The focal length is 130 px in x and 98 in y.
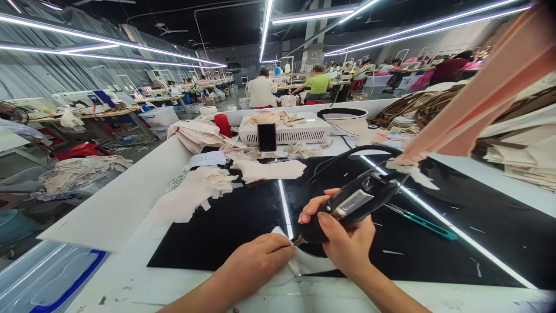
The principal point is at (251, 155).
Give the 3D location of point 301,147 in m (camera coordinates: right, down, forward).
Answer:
(0.210, -0.047, 0.562)

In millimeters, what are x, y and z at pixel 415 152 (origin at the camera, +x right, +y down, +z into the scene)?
(118, -3, 97)

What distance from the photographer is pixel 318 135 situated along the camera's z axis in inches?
23.49

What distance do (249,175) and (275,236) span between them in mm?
215

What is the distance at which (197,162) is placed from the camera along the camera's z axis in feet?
1.66

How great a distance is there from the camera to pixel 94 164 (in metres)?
1.20

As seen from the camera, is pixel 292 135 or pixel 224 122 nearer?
pixel 292 135

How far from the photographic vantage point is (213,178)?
0.41 meters

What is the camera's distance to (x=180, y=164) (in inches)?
21.33

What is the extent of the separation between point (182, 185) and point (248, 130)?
38.7cm

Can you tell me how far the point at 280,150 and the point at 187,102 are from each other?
140.89 inches

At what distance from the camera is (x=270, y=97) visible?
8.222 ft

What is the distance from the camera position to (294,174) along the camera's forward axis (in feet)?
1.44

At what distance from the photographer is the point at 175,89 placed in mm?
2902

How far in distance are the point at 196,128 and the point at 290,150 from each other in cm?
40.7

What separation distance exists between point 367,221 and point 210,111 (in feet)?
2.61

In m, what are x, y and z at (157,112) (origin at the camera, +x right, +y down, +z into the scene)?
(-1.467, -0.907, 2.115)

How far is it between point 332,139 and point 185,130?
2.067ft

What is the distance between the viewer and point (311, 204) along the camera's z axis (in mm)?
192
